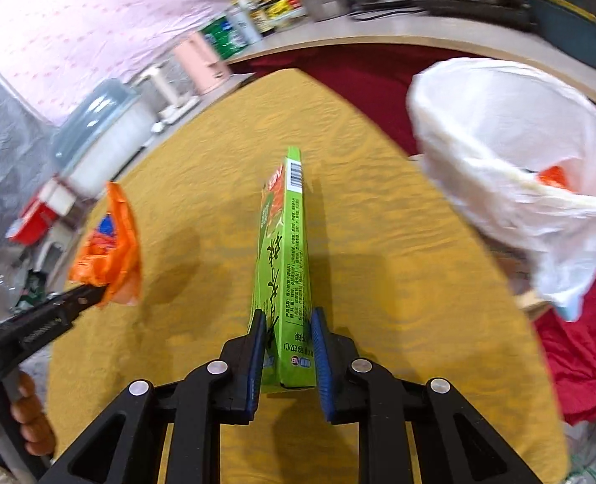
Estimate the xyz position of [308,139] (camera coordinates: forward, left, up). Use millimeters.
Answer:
(262, -11, 110)

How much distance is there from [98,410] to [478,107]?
0.600m

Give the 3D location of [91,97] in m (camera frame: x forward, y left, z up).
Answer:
(0.576, 0.703, 0.513)

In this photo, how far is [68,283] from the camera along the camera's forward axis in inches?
16.18

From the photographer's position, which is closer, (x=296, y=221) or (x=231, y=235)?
(x=296, y=221)

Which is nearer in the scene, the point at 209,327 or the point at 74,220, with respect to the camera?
the point at 209,327

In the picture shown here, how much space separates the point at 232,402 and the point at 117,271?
12.0cm

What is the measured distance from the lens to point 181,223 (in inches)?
11.06

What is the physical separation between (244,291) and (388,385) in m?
0.141

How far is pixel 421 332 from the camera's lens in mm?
121

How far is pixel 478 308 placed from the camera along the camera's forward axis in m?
0.113

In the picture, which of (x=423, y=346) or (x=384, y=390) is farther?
(x=423, y=346)

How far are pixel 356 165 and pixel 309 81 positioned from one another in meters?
0.268

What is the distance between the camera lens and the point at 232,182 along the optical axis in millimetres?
277

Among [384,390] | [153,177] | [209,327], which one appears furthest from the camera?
[153,177]

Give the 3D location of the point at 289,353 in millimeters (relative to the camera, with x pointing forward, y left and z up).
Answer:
(98, 3, -45)

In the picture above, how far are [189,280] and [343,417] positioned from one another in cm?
19.6

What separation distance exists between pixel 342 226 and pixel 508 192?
12.0 centimetres

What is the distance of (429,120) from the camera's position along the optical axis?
161 millimetres

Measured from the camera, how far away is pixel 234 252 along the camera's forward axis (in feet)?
0.705

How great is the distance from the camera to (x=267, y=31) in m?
0.837

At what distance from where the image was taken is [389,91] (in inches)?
21.49

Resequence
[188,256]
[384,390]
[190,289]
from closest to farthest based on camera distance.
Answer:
1. [384,390]
2. [190,289]
3. [188,256]
